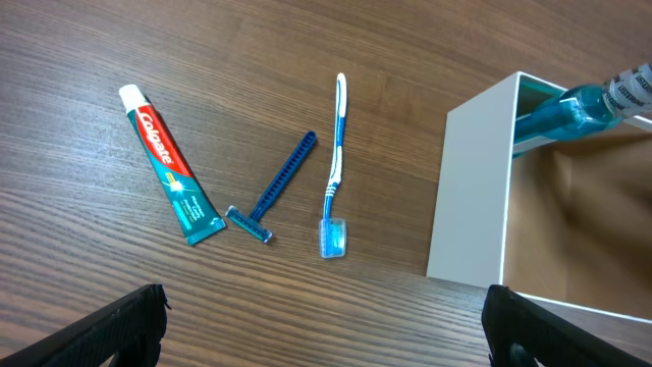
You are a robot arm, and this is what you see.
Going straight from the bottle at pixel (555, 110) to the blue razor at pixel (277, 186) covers 0.238m.
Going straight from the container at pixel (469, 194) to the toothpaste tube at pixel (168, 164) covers 0.266m.
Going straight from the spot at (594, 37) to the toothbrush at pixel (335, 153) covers 0.433m.
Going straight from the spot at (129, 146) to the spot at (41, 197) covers 0.077m.
